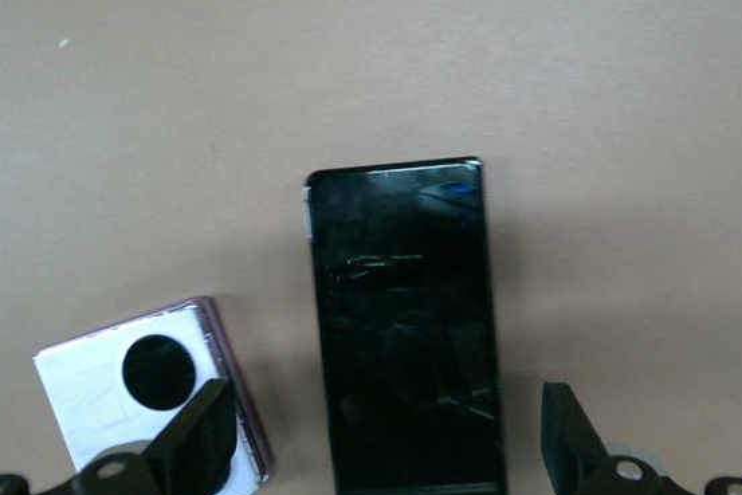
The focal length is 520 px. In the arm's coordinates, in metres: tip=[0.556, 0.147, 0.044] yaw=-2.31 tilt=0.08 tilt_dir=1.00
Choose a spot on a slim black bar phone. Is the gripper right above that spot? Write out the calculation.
Slim black bar phone: at (407, 337)
Spot straight below the gripper: (405, 342)
Offset right in the picture ≈ 0.000 m
Offset up in the picture ≈ 0.001 m
Picture right, in the arm's axes = (cos(yaw), sin(yaw)) = (cos(-2.31), sin(-2.31)) = (-0.674, -0.739)
Picture up, in the arm's axes = (-sin(yaw), cos(yaw)) = (0.739, -0.674)
Move = offset right · picture right + offset up · picture up = 0.000 · (-0.674, -0.739) + 0.001 · (0.739, -0.674) = (0.001, -0.001) m
Target = tip + move = (0.556, 0.147) + (0.001, -0.001) = (0.557, 0.146) m
Distance to move = √(0.001² + (-0.001)²) = 0.001 m
Lined up (within 0.02 m)? 0.001 < 0.02, so yes
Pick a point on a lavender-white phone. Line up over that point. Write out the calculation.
Lavender-white phone: at (144, 385)
Spot straight below the gripper: (405, 342)
Offset right in the picture ≈ -0.108 m
Offset up in the picture ≈ -0.018 m
Picture right, in the arm's axes = (cos(yaw), sin(yaw)) = (cos(-2.31), sin(-2.31)) = (-0.674, -0.739)
Picture up, in the arm's axes = (-sin(yaw), cos(yaw)) = (0.739, -0.674)
Move = offset right · picture right + offset up · picture up = -0.108 · (-0.674, -0.739) + (-0.018) · (0.739, -0.674) = (0.059, 0.092) m
Target = tip + move = (0.556, 0.147) + (0.059, 0.092) = (0.615, 0.239) m
Distance to move = √(0.059² + 0.092²) = 0.109 m
Already lined up (within 0.02 m)? 0.109 ≥ 0.02, so no
